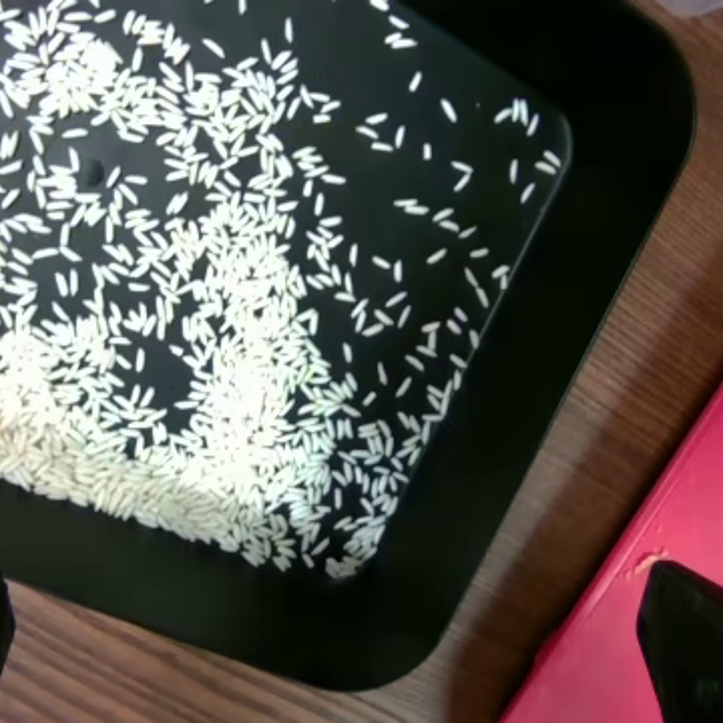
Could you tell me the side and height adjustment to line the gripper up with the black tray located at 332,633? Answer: Right: 0.1 inches, then down: 3.1 inches.
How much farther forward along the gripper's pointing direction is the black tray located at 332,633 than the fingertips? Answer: 2.5 inches.
